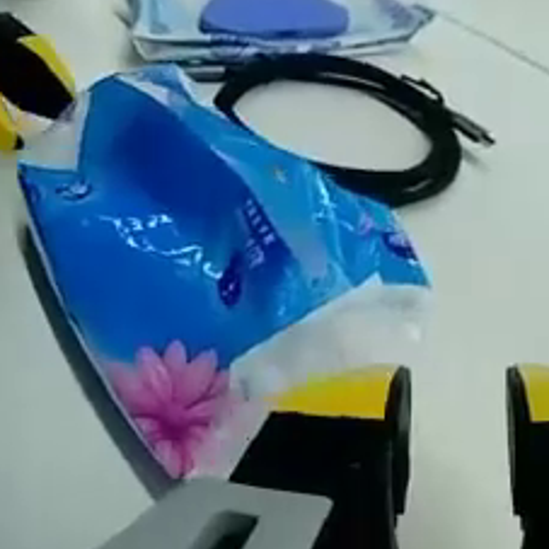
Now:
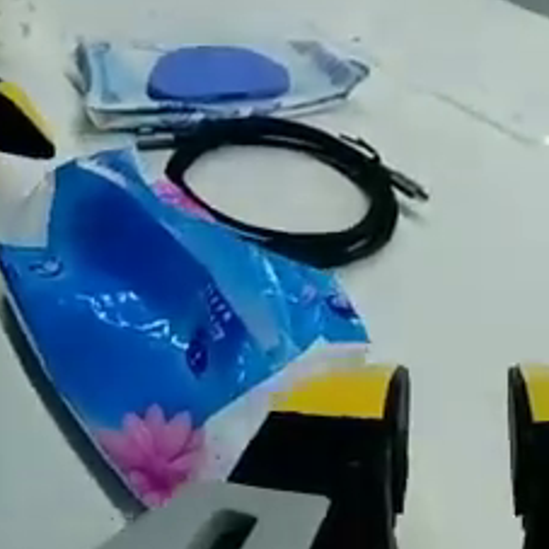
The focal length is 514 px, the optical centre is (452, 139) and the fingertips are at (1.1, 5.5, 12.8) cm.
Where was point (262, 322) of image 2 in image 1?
[310, 250]
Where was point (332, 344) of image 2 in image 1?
[386, 285]
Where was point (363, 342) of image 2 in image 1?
[420, 285]
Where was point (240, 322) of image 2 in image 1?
[284, 246]
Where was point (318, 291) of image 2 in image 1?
[375, 224]
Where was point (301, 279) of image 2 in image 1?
[357, 207]
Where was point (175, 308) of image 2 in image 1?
[210, 230]
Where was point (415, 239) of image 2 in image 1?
[477, 183]
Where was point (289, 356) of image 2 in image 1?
[337, 291]
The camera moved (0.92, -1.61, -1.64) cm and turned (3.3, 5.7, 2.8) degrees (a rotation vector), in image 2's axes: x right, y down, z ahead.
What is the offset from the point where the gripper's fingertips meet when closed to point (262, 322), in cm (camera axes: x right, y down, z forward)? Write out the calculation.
Same point in image 1: (310, 250)
Lens distortion: too large to triangulate
Depth by eye ≈ 14.3 cm
Right of the camera ≈ -5.9 cm
Down from the camera ≈ 5.6 cm
Offset = (right, down, depth) - fingertips = (-5.9, 5.6, 14.3) - (1.1, 5.5, 12.8) = (-7.0, 0.1, 1.5) cm
Would closing now pinch that exact spot? no
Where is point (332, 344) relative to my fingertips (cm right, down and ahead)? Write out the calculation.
Same point in image 1: (386, 285)
Lens distortion: too large to triangulate
Depth by eye ≈ 15.8 cm
Right of the camera ≈ -4.0 cm
Down from the camera ≈ 6.8 cm
Offset = (right, down, depth) - fingertips = (-4.0, 6.8, 15.8) - (1.1, 5.5, 12.8) = (-5.1, 1.3, 3.0) cm
Would closing now pinch that exact spot? no
